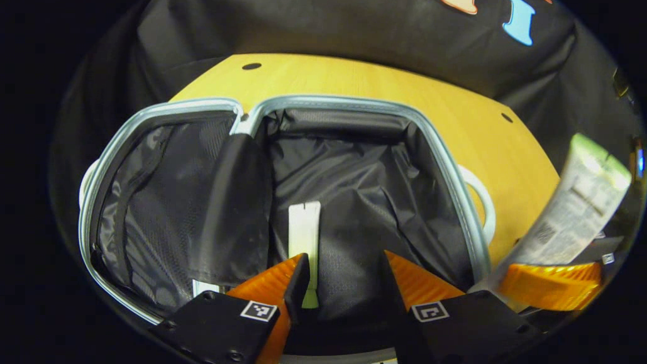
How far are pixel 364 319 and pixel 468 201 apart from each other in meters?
0.163

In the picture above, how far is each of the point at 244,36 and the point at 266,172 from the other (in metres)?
0.596

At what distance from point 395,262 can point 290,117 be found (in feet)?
0.724

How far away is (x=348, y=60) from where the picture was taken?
1.676 ft

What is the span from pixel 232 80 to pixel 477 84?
783 millimetres

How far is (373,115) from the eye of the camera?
0.245 m

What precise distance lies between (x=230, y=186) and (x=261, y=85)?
0.345m

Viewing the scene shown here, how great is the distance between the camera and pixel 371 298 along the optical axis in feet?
0.521

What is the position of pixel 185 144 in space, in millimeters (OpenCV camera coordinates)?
(-181, -51, 213)

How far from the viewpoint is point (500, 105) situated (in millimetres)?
509

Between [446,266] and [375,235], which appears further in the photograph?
[375,235]

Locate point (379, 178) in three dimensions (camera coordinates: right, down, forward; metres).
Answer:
(0.070, -0.004, 0.245)

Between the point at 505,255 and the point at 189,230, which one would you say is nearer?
the point at 189,230

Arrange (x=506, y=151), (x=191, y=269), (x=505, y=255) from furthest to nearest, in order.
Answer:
(x=506, y=151) → (x=505, y=255) → (x=191, y=269)

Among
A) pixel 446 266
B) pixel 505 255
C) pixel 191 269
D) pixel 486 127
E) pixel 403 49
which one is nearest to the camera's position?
pixel 191 269

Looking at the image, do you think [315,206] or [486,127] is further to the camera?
[486,127]

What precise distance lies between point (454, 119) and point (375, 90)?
0.204 meters

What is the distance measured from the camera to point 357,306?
0.505 feet

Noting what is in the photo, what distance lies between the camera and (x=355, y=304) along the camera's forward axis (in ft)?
0.509

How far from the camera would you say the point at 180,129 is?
227 mm

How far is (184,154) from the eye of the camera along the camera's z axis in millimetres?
205

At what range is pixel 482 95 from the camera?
518 mm

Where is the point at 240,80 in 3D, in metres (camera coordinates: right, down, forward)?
(-0.209, -0.270, 0.400)
